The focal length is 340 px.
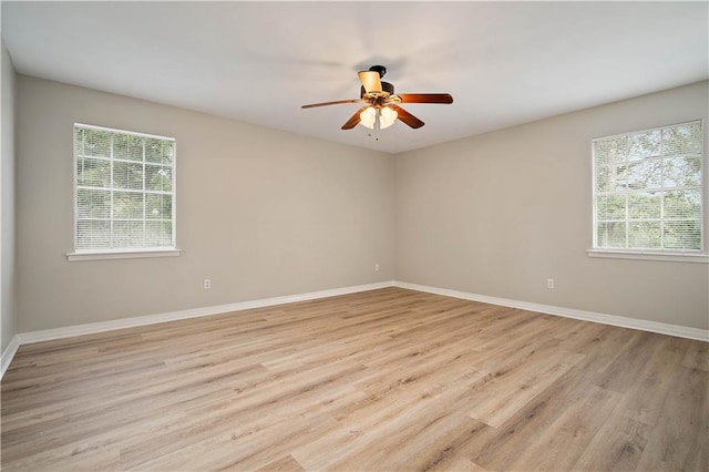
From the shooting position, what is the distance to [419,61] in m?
3.01

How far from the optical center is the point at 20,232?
10.8 ft

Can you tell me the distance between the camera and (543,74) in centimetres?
328

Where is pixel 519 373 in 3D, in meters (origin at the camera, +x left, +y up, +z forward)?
(-1.29, -1.08, 2.64)

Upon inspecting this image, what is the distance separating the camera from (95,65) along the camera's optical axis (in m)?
3.12

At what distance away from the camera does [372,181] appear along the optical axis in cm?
639

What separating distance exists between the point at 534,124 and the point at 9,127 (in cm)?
585

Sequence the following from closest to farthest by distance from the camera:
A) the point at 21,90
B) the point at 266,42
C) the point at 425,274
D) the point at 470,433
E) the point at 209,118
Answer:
the point at 470,433
the point at 266,42
the point at 21,90
the point at 209,118
the point at 425,274

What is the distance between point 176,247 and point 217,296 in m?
0.83

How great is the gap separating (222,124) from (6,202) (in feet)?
7.89

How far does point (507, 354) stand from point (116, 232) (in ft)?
14.2

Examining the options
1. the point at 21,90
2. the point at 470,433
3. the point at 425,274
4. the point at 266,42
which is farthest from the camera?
the point at 425,274

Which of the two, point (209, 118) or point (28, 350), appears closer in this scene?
point (28, 350)

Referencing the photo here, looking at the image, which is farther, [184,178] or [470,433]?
[184,178]

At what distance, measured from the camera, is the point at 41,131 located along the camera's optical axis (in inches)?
134

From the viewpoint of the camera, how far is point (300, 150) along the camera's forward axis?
17.6 feet

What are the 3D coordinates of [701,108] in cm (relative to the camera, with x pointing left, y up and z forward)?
(-359, 132, 346)

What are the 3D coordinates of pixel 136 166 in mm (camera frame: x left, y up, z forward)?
(2587, 823, 3984)

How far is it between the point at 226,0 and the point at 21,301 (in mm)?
3466

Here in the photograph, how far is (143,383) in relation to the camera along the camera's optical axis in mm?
2471

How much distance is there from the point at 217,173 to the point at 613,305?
5.25 m

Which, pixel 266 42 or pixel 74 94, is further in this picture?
pixel 74 94

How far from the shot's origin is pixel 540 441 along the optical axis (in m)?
1.80
